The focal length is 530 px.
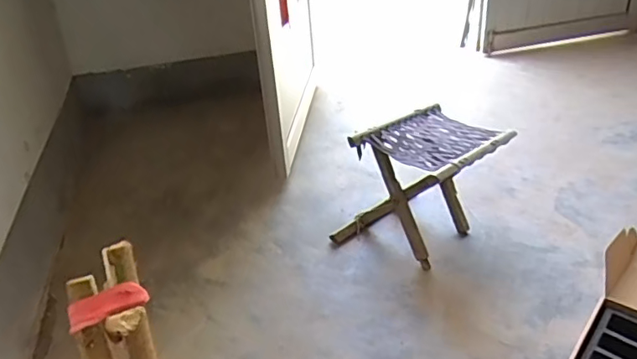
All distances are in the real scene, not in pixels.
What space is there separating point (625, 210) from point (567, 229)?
18.3cm

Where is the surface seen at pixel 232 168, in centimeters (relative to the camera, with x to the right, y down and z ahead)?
(-30.6, -4.0, 188.1)

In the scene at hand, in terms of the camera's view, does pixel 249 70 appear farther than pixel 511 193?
Yes

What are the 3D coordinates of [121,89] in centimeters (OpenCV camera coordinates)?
(-71.1, -32.6, 191.0)

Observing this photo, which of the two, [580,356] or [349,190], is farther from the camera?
[349,190]

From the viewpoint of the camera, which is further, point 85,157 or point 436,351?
point 85,157

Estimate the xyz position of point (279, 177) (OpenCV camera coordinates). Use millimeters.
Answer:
(-116, -6, 1572)

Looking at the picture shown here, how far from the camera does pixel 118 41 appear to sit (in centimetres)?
194.2

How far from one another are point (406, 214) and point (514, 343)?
0.38 meters

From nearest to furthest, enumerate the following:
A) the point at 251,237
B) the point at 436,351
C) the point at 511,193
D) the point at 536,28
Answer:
the point at 436,351 < the point at 251,237 < the point at 511,193 < the point at 536,28

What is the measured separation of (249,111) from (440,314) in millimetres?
1054

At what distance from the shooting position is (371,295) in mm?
1146

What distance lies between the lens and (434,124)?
1.31 meters

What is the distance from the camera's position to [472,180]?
1550 millimetres

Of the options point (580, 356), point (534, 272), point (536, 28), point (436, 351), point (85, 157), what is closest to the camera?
point (580, 356)

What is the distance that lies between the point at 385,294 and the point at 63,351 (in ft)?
2.19

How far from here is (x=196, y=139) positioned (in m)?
1.89

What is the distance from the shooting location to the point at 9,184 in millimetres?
1119

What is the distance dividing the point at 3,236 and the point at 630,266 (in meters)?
1.29

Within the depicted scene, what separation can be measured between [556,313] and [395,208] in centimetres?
40.9

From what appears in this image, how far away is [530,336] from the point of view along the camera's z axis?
1.02 meters

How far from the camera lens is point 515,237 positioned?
129.4cm

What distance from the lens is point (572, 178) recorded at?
59.84 inches
